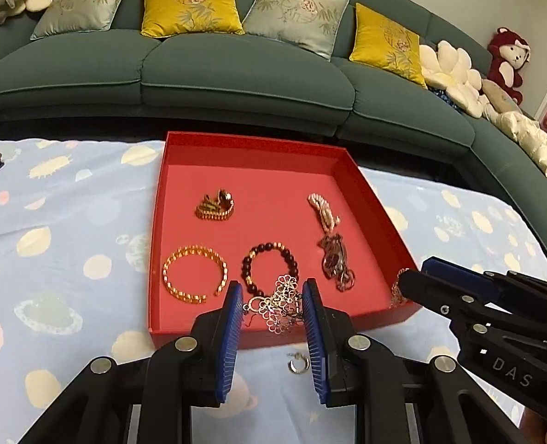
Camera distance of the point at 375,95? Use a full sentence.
The point at 375,95 sits 91.2 cm from the camera.
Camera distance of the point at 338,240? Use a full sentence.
The point at 338,240 sits 31.2 cm from the camera.
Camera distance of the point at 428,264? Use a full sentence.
The point at 428,264 sits 17.2 cm from the camera.
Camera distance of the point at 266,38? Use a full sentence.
The point at 266,38 sits 101.1 cm from the camera.
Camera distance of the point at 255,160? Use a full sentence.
The point at 255,160 sits 36.7 cm from the camera.
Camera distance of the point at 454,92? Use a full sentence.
The point at 454,92 sits 112.5 cm from the camera.
